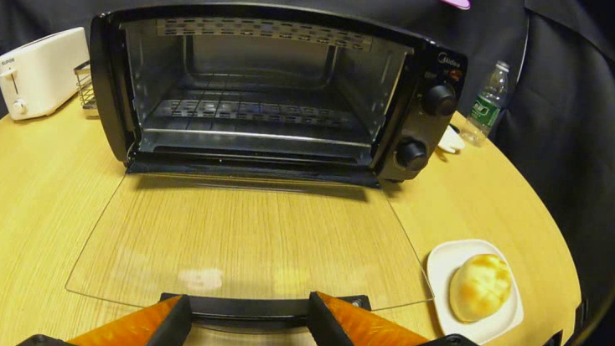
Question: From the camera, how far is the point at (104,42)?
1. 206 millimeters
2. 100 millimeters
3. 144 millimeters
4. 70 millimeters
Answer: 3

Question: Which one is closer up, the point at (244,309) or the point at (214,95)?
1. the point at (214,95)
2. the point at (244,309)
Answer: 2

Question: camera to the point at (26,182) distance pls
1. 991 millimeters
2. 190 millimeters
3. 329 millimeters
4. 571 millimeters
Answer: 2

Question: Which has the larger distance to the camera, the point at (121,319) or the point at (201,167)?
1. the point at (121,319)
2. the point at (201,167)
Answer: 2

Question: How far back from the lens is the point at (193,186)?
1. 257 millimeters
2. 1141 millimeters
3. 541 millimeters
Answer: 1

